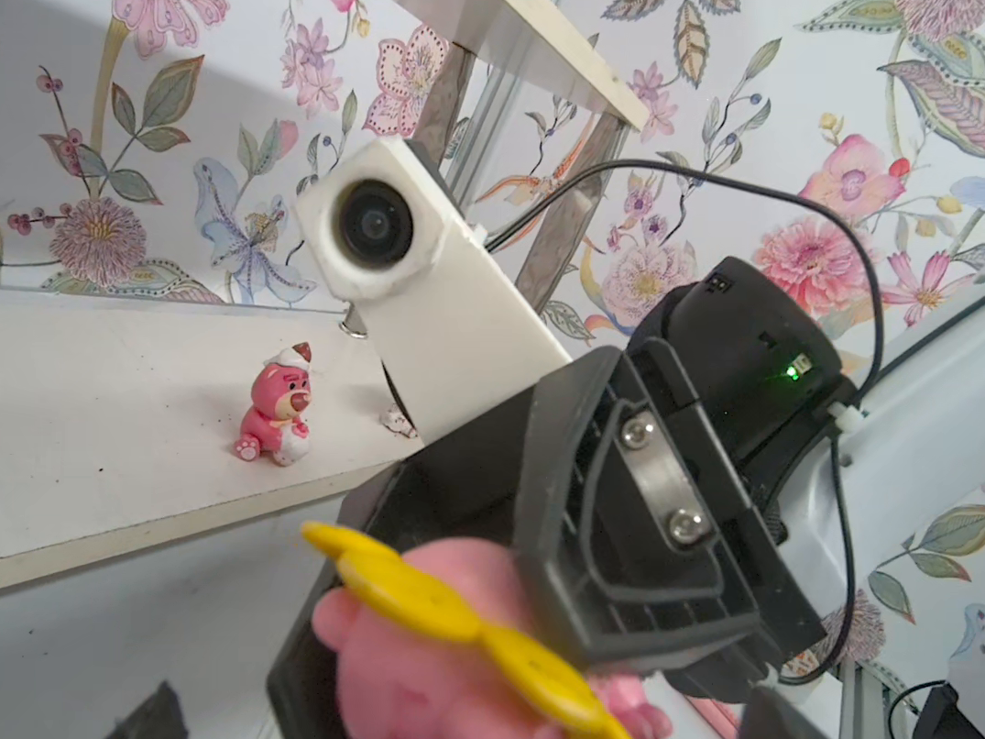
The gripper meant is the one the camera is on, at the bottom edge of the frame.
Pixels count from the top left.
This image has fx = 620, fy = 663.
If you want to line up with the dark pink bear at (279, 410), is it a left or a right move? Left
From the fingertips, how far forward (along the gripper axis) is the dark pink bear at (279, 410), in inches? 10.1 inches
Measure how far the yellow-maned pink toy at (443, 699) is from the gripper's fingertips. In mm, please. 24 millimetres
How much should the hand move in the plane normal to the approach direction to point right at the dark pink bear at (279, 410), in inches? Left 4.2 inches, down 3.7 inches
